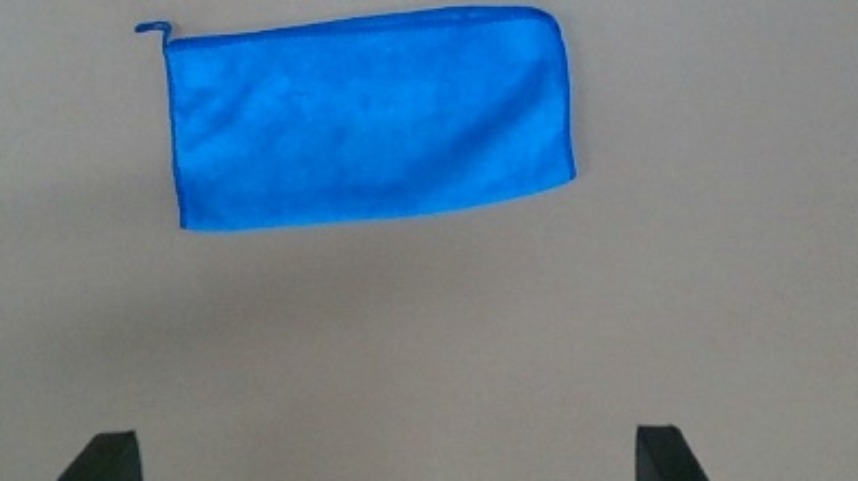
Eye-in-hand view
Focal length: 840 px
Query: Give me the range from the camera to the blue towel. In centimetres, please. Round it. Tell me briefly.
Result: 63 cm from the camera.
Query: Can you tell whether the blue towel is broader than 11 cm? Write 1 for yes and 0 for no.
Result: 1
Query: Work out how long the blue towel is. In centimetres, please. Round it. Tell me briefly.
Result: Best guess, 30 cm.
